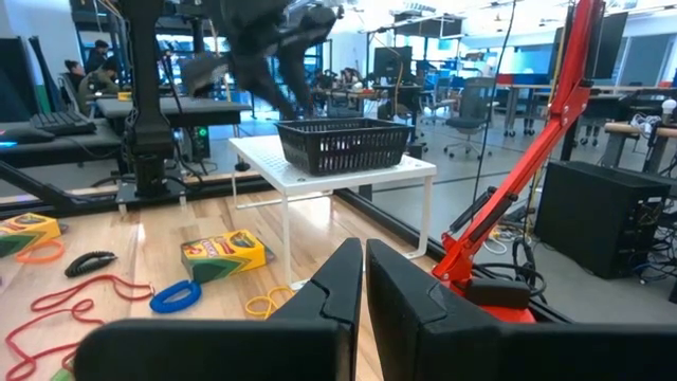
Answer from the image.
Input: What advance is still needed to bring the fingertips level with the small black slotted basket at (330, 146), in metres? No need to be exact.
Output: Roughly 0.28 m ahead of the tips.
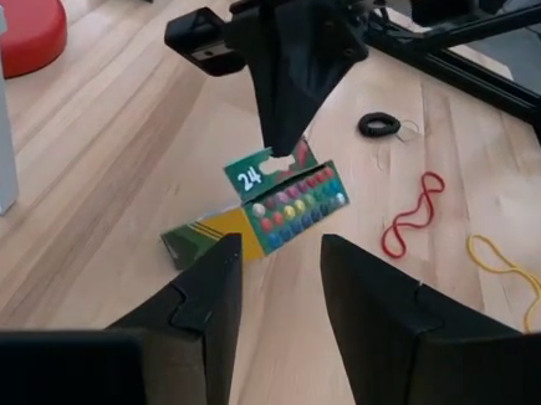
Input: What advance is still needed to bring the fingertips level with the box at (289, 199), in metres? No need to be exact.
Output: Roughly 0.12 m ahead of the tips.
